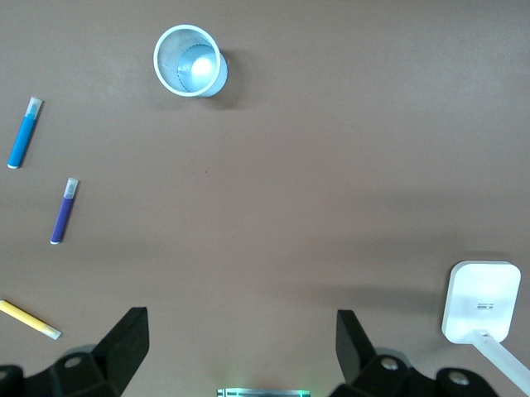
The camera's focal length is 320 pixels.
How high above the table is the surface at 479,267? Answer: About 16 millimeters.
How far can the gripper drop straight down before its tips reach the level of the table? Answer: About 405 millimeters.
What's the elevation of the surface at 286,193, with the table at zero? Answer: About 0 millimeters.
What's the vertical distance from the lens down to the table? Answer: About 549 millimeters.
